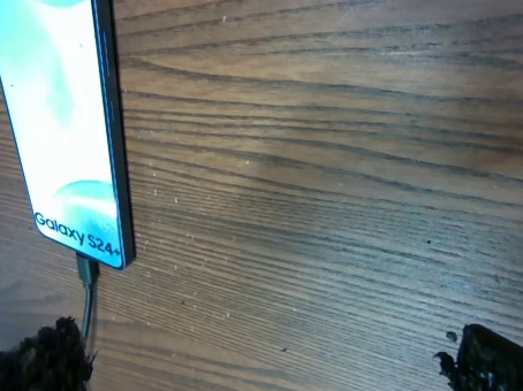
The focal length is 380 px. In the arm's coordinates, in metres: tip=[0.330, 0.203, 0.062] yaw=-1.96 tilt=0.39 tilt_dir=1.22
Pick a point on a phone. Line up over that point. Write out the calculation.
Phone: at (50, 35)
Going straight down, the gripper lands at: (345, 222)
Gap right in the image ~ -0.137 m
Gap up in the image ~ 0.070 m
Image right, in the arm's axes = (cos(yaw), sin(yaw)) = (cos(-1.96), sin(-1.96)) = (-0.379, -0.925)
Image up, in the arm's axes = (-sin(yaw), cos(yaw)) = (0.925, -0.379)
Move = gap right * image right + gap up * image up = -0.137 * (-0.379, -0.925) + 0.070 * (0.925, -0.379) = (0.117, 0.100) m
Target = tip + move = (0.330, 0.203) + (0.117, 0.100) = (0.447, 0.303) m
Length of the move = sqrt(0.117**2 + 0.100**2) = 0.154 m
Lined up already (within 0.02 m)? 0.154 >= 0.02, so no
